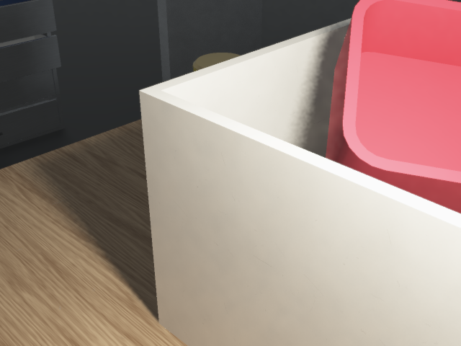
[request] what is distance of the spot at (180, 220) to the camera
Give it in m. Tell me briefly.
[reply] It's roughly 0.485 meters from the lens.
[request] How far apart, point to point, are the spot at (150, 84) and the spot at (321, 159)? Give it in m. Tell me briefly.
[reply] Around 3.062 meters, point to point.
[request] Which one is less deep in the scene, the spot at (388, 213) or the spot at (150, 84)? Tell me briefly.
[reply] The spot at (388, 213) is in front.
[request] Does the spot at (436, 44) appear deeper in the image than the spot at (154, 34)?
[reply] no
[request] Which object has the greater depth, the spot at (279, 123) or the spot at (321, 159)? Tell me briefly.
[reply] The spot at (279, 123), by depth.
